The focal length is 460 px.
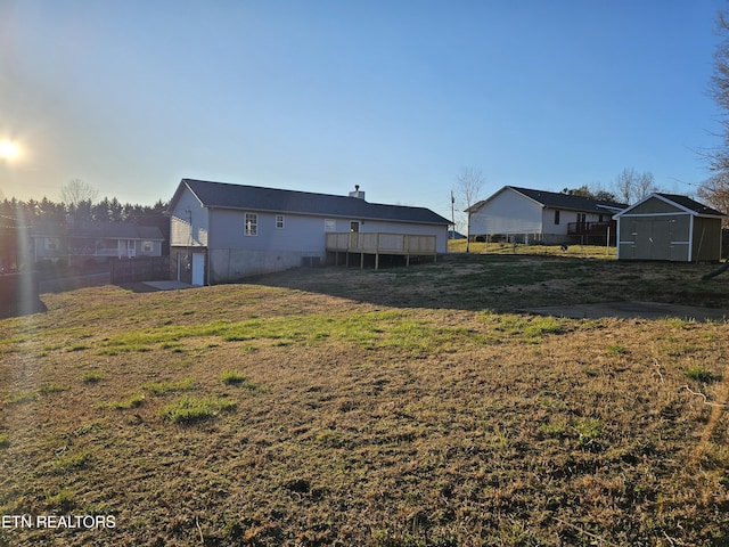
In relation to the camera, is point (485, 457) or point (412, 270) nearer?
point (485, 457)

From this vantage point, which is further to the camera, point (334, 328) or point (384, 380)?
point (334, 328)

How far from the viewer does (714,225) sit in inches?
807

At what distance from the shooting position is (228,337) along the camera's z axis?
364 inches

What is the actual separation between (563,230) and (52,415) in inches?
1459

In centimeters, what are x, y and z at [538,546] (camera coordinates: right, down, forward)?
(102, 161, 270)

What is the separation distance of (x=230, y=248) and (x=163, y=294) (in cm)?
573

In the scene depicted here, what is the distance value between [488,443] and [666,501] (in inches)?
49.4

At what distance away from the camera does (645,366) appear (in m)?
5.40

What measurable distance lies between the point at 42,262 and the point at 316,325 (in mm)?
38180

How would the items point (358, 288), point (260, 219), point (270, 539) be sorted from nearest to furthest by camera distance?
point (270, 539)
point (358, 288)
point (260, 219)

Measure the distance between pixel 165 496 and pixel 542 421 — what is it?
125 inches

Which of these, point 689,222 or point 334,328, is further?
point 689,222

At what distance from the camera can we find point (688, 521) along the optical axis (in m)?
2.79

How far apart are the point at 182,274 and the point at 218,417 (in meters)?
24.5

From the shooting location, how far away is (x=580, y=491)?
3.13 metres

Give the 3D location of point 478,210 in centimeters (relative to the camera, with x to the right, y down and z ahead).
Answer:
(1028, -568, 4122)

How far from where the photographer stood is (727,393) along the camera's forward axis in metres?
4.40

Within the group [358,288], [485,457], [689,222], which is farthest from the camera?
[689,222]

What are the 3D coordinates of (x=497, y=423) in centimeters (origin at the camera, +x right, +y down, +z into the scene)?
(120, 135, 415)

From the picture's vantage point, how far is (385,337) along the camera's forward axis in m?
8.11

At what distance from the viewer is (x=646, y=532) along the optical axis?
108 inches

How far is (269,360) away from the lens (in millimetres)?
7012
